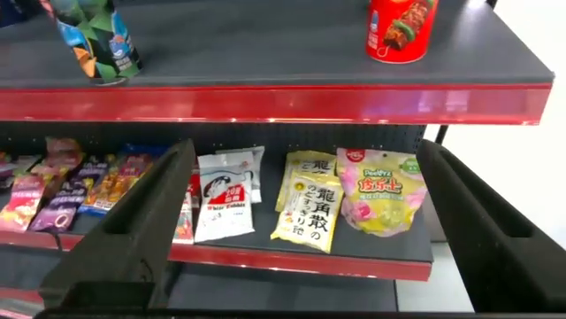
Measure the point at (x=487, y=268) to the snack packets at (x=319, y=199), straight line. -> About 60.1 cm.
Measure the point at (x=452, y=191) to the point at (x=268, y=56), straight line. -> About 29.2 cm.
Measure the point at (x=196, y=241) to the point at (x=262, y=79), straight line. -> About 47.8 cm.
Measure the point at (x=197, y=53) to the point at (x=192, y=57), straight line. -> About 1.1 cm.
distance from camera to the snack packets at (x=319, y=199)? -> About 68.0 cm.
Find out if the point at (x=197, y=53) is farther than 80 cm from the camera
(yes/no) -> No.
